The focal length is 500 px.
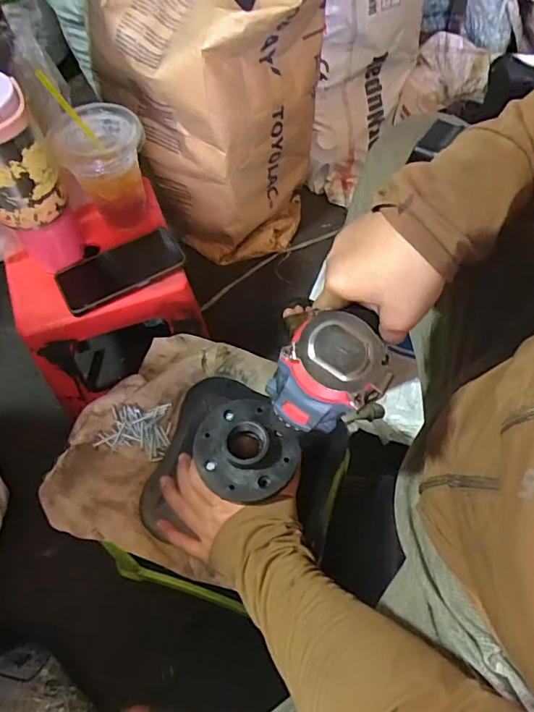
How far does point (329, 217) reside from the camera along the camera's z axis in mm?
1055

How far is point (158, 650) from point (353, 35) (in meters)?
1.008

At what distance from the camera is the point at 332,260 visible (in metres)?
0.339

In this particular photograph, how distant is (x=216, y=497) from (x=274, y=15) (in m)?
0.607

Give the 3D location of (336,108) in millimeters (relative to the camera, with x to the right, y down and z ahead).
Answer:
(127, -455, 919)

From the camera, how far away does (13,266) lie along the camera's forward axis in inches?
26.36

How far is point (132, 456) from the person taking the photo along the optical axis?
0.535m

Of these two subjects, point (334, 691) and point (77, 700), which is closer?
point (334, 691)

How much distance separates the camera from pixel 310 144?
953 millimetres

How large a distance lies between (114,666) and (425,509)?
1.686 ft

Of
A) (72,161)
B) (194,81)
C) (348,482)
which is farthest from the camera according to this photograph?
(348,482)

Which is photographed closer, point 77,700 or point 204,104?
point 77,700

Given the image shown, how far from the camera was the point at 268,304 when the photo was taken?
975mm

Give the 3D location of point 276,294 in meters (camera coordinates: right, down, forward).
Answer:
(0.019, -0.119, 0.974)

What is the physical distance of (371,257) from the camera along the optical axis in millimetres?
311

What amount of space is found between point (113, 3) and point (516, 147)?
0.650 m

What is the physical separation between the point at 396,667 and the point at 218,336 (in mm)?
742

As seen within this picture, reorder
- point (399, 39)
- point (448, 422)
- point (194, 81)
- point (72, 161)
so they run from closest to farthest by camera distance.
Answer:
point (448, 422)
point (72, 161)
point (194, 81)
point (399, 39)

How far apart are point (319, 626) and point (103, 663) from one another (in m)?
0.479

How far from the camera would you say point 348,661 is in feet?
0.914

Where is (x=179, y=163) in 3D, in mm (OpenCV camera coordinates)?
(-145, -321, 832)

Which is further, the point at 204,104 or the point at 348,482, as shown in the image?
the point at 348,482

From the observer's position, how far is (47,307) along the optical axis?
2.123 feet
